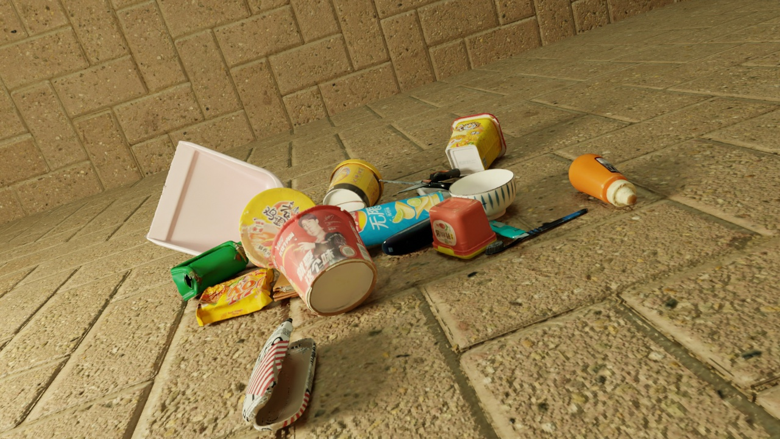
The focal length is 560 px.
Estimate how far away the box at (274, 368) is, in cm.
65.8
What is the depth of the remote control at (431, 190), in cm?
117.3
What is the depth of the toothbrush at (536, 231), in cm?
85.9
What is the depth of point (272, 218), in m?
0.922
